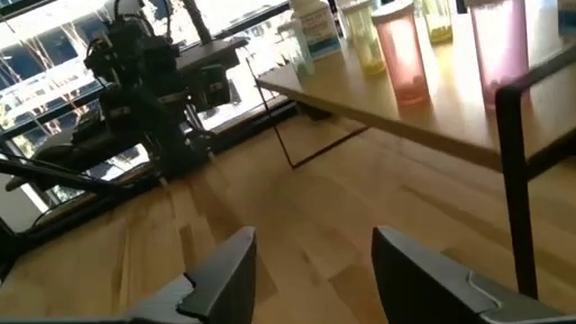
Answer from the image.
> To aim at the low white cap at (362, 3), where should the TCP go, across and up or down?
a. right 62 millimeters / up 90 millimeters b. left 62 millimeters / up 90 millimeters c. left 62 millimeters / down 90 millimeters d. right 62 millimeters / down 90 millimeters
a.
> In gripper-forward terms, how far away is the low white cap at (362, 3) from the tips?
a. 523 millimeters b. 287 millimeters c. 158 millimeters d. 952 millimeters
b.
